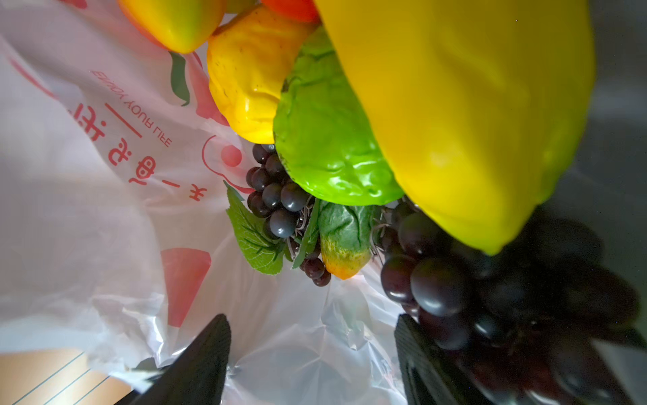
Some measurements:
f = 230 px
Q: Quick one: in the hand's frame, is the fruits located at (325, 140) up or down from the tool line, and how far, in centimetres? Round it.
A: up by 7 centimetres
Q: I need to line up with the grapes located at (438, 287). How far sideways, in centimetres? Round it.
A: right by 4 centimetres
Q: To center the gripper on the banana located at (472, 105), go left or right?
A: right
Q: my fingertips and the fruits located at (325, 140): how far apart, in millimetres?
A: 71 millimetres
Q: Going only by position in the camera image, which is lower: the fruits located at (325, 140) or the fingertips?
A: the fingertips
